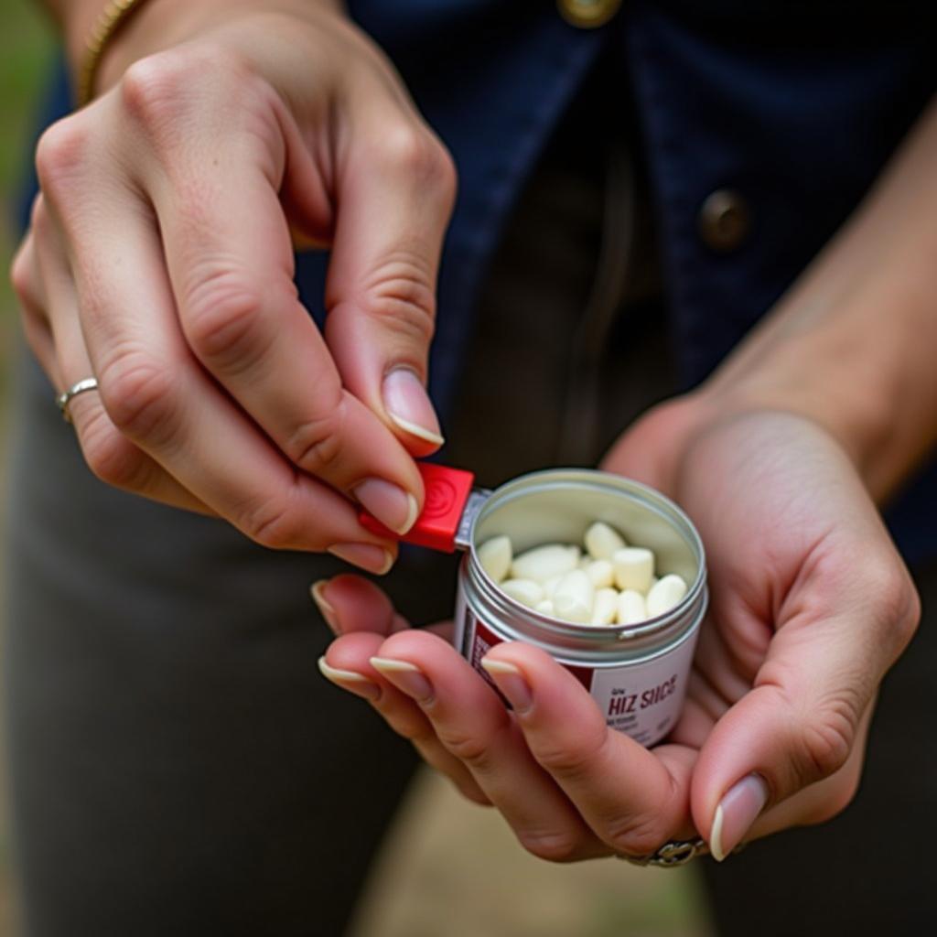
distance from the white pill at 545,561 to the red plastic lid at 434,509 in mm? Just the number.
39
What's the real length of the white pill at 545,561, longest dimension in mm? Just the number.
15
How wide is the white pill at 545,561 from the gripper's point of view in mm? Just the number.
7
how wide would u say the red plastic lid is
Give it in mm. Just the number.
19
